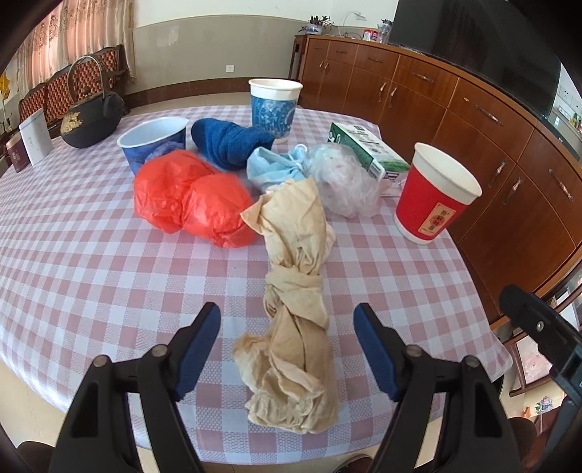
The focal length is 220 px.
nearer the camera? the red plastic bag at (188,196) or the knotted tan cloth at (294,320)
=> the knotted tan cloth
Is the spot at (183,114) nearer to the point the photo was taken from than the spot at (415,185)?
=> nope
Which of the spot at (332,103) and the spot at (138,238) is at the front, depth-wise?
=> the spot at (138,238)
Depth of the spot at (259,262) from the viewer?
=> about 0.160 metres
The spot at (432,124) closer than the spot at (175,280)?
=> nope
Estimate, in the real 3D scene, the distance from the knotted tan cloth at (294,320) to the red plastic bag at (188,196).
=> about 0.102 metres
